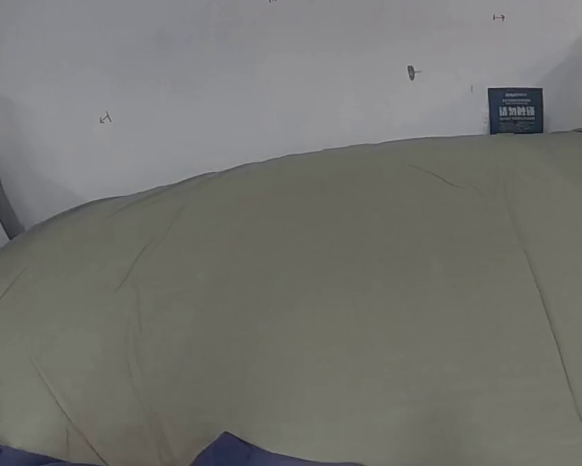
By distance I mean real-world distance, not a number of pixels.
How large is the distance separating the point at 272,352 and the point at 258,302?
102 millimetres

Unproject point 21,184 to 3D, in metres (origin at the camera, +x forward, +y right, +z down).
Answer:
(1.450, -1.123, -0.266)

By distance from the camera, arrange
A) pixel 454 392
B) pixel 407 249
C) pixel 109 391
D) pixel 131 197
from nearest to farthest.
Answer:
1. pixel 454 392
2. pixel 109 391
3. pixel 407 249
4. pixel 131 197

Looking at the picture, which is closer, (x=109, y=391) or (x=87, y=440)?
(x=87, y=440)

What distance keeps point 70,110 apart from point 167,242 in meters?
0.91

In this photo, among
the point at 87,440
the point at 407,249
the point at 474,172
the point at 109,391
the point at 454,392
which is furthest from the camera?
the point at 474,172

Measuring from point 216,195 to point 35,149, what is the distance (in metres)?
0.96

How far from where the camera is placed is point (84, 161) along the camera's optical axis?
1370 millimetres

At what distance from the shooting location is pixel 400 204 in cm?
66.6

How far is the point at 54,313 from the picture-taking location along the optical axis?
2.079ft

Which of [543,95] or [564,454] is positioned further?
[543,95]

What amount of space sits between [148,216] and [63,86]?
2.431 ft

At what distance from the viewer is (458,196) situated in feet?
2.13

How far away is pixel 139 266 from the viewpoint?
27.22 inches

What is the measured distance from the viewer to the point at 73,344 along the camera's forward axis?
523 mm

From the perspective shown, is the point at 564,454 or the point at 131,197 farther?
the point at 131,197

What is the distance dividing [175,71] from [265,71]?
0.937ft

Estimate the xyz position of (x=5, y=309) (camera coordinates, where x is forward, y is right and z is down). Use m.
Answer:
(0.734, -0.640, 0.126)

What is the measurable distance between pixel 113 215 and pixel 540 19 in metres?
1.35

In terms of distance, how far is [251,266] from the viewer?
1.908 ft

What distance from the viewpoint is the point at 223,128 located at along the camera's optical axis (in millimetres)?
1255

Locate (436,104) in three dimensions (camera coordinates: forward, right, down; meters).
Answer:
(1.119, 0.418, -0.404)

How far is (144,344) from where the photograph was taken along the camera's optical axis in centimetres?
47.6
